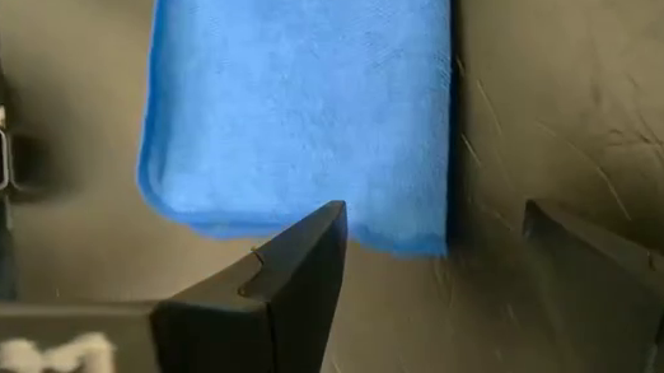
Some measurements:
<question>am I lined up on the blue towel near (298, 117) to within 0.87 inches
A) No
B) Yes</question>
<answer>A</answer>
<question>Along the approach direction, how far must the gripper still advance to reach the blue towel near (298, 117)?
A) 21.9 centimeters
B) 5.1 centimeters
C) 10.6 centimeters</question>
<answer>B</answer>
